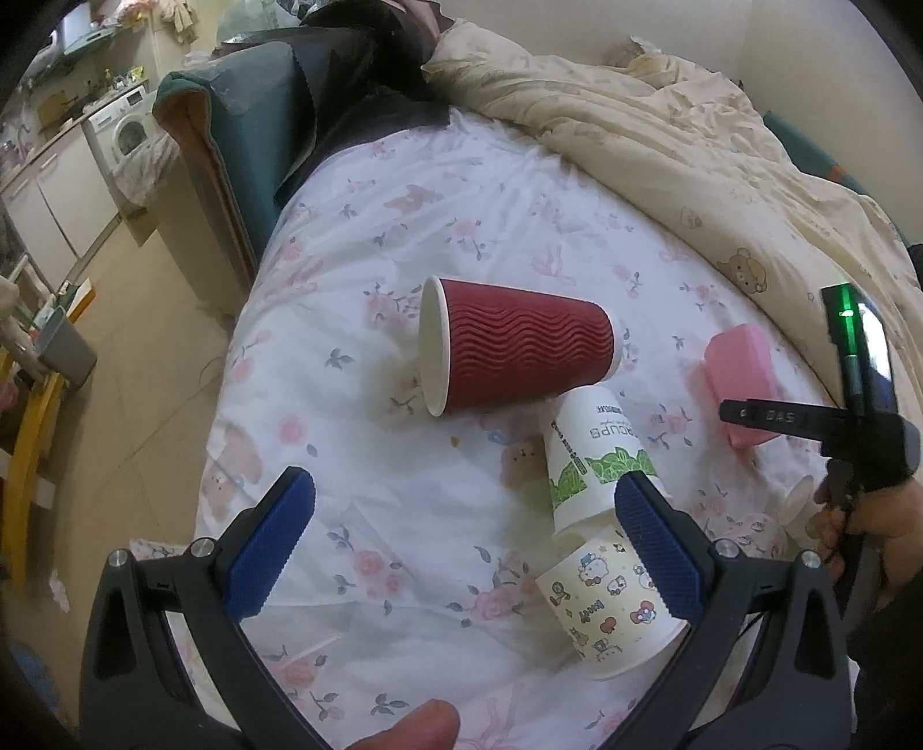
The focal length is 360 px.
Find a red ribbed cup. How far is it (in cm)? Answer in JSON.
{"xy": [520, 351], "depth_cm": 19.9}
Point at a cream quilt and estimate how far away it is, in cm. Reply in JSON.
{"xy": [692, 144], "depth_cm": 45.6}
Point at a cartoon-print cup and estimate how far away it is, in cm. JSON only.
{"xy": [612, 611], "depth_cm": 12.7}
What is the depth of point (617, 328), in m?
0.23
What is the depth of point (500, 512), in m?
0.21
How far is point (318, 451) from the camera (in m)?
0.21
